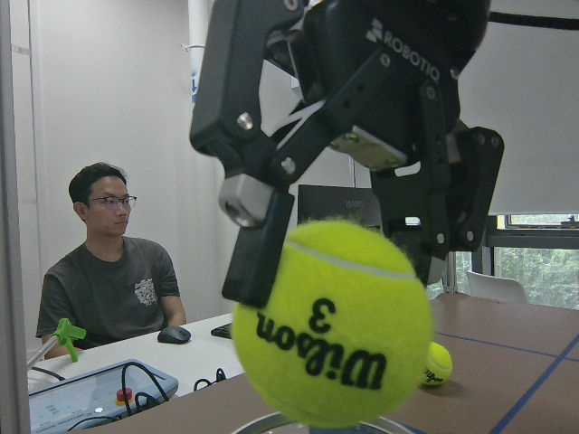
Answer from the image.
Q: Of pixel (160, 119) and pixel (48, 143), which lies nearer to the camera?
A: pixel (48, 143)
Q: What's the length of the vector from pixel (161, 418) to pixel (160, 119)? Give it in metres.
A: 2.45 meters
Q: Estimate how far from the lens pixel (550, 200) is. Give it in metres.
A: 2.29 meters
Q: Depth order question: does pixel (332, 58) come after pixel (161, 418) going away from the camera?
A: no
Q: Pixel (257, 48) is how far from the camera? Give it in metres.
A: 0.13 meters
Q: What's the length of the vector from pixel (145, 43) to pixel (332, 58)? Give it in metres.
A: 2.91 meters
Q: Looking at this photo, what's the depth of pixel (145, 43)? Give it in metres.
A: 2.69 meters
